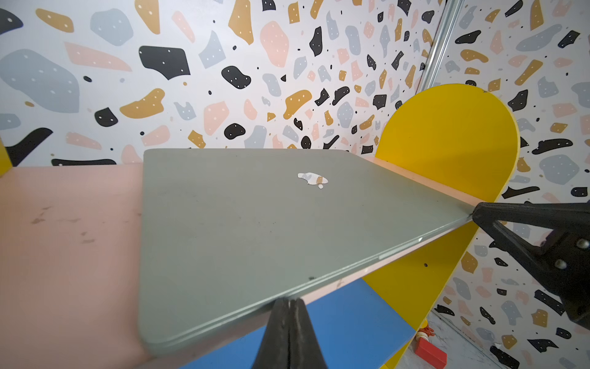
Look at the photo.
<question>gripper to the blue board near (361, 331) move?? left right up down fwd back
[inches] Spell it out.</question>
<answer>Right by five inches, then down by eleven inches, then forward by seven inches</answer>
